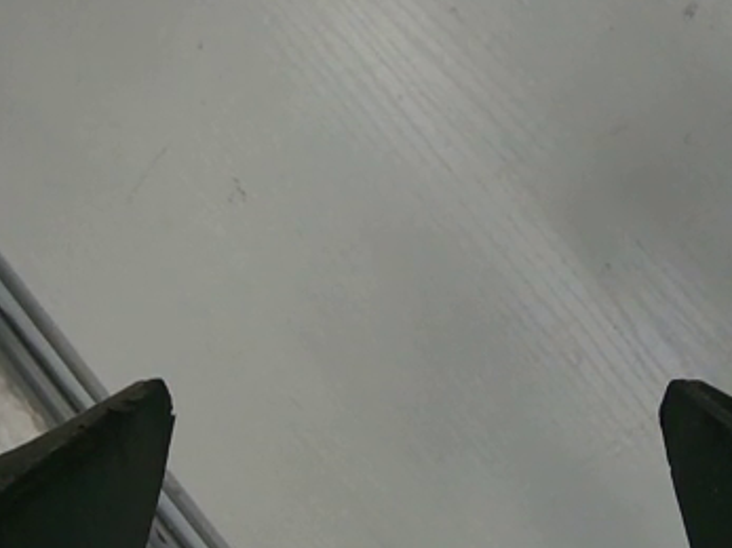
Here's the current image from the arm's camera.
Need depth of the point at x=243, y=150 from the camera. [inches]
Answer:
12.1
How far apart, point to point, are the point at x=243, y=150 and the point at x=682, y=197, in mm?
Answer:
156
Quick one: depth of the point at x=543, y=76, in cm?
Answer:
25.1
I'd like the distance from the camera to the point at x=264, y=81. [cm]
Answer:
29.8
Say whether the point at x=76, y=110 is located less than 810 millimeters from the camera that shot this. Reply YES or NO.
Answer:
YES
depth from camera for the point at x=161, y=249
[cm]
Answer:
33.5
